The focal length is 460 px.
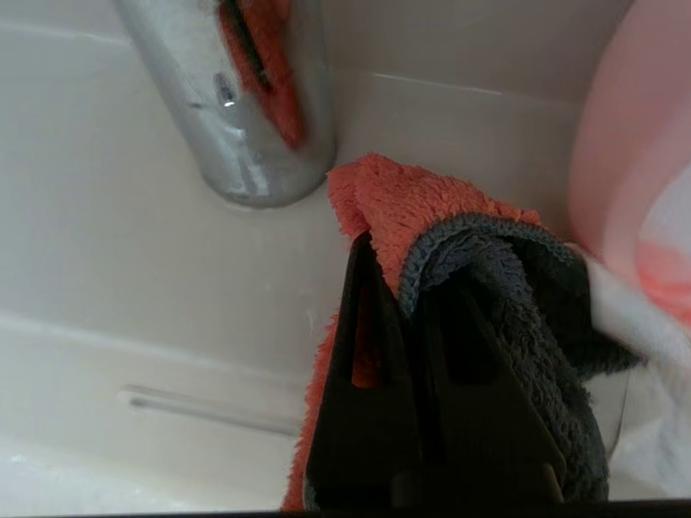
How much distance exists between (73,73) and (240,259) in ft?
0.37

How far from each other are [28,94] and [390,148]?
0.14 meters

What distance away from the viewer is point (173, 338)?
0.457ft

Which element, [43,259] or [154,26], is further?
[43,259]

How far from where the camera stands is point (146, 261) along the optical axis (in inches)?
5.91

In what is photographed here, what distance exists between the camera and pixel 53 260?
0.15m

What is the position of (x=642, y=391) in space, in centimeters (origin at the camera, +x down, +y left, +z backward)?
(3.6, -8.1, -12.2)

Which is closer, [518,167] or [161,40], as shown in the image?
[161,40]

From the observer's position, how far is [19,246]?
0.15m

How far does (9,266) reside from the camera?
0.497 ft

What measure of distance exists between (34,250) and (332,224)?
0.318ft

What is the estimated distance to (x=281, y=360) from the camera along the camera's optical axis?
0.14m

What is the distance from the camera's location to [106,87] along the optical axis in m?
0.18

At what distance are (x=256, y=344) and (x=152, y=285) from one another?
3.9 cm

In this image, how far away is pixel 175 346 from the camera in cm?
13.9

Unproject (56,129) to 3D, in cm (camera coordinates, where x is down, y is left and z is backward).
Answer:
(-4.8, 10.6, -17.5)

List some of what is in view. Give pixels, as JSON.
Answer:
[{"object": "towel", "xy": [435, 193]}]

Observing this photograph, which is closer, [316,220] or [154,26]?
[154,26]
